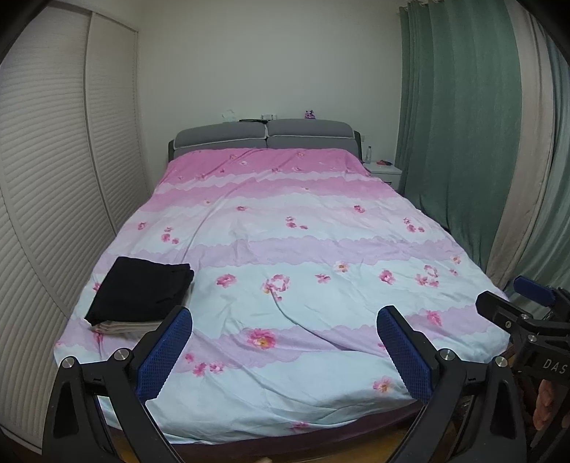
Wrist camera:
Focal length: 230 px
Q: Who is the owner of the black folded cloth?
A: The photo does not show who owns the black folded cloth, so I cannot tell.
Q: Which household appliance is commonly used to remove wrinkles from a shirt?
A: A clothes iron
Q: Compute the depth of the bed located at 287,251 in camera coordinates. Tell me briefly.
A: 0.81 m.
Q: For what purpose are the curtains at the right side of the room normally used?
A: Curtains are normally used to block light and provide privacy at a window.
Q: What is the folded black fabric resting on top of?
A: The folded black fabric is resting on a folded beige item.
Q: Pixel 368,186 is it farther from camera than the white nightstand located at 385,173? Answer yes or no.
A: no
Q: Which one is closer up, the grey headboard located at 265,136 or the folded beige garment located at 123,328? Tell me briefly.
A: the folded beige garment
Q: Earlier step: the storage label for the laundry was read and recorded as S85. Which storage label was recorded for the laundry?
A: S85
